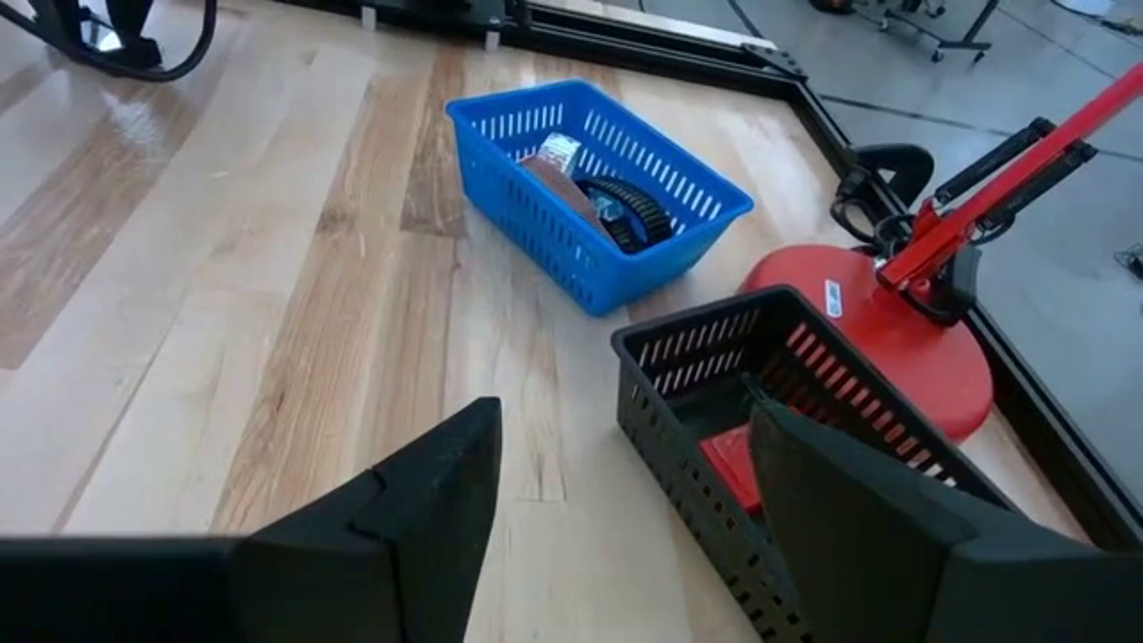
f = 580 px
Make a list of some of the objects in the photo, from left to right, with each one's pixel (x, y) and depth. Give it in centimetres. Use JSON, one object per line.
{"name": "blue plastic basket", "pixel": [495, 131], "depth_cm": 36.2}
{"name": "black plastic basket", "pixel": [683, 384], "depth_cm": 28.7}
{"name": "red lamp", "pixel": [884, 304], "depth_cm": 34.1}
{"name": "red object", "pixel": [934, 240], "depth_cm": 29.6}
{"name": "red object", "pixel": [942, 370], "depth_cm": 31.7}

